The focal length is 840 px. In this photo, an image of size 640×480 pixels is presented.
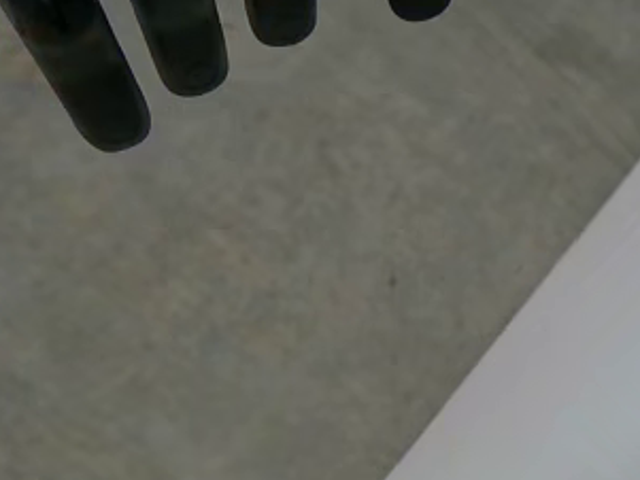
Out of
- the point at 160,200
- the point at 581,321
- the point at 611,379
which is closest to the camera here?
the point at 611,379

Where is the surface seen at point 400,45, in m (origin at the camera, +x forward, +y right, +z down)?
(0.673, 0.065, -0.151)

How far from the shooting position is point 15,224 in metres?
0.658

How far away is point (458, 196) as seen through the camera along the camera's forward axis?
68.3cm

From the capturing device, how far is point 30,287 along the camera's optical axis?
26.05 inches

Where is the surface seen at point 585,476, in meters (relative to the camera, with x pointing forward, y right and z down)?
(0.422, 0.141, 0.126)

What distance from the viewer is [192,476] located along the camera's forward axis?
68.1 centimetres

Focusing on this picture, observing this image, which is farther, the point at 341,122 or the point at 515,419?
the point at 341,122

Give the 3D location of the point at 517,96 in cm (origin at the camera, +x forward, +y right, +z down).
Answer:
(68.2, 16.2, -11.7)

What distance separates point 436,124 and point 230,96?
6.34 inches

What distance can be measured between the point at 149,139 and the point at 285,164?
0.102 m

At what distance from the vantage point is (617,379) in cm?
46.3

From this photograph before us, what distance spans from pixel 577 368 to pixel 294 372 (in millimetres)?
248

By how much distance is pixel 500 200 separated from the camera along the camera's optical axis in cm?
68.6

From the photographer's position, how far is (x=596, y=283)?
588 millimetres

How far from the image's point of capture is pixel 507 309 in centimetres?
69.1

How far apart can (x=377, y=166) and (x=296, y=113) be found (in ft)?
0.244

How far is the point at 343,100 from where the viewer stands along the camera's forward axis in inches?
26.43

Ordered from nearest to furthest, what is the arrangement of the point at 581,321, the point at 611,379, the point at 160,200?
the point at 611,379
the point at 581,321
the point at 160,200

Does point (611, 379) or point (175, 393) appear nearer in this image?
point (611, 379)

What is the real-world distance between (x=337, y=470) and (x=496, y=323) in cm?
18.2

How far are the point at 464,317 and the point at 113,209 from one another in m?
0.288
